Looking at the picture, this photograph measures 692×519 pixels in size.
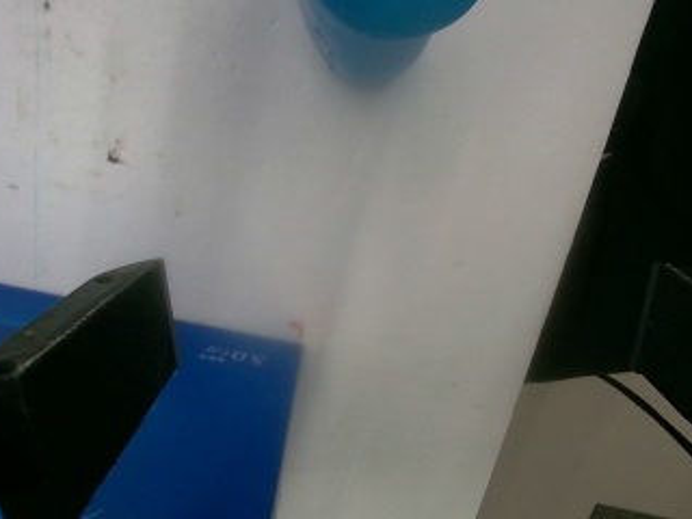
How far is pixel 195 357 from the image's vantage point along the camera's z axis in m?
0.243

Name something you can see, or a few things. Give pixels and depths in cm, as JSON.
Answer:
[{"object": "blue box lid", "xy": [213, 431], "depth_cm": 19.6}]

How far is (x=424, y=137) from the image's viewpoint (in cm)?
24.8

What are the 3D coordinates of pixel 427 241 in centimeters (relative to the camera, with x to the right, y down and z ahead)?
(4.6, -1.0, 26.4)

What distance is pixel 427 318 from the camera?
0.909ft

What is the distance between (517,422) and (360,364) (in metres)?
0.139

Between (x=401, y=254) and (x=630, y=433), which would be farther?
(x=630, y=433)

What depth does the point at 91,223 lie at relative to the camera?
0.854ft

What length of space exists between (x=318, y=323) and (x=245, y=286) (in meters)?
0.048

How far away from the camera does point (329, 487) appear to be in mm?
312

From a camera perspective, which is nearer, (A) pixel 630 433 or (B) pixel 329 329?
(B) pixel 329 329

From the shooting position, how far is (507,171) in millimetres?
253

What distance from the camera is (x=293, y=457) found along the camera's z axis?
30.5cm

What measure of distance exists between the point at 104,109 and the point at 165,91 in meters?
0.033

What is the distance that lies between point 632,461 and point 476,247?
9.39 inches

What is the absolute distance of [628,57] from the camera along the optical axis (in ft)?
0.773

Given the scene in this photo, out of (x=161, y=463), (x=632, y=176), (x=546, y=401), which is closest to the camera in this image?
(x=161, y=463)

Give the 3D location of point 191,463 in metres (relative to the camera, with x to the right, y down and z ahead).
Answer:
(-0.058, 0.077, 0.177)
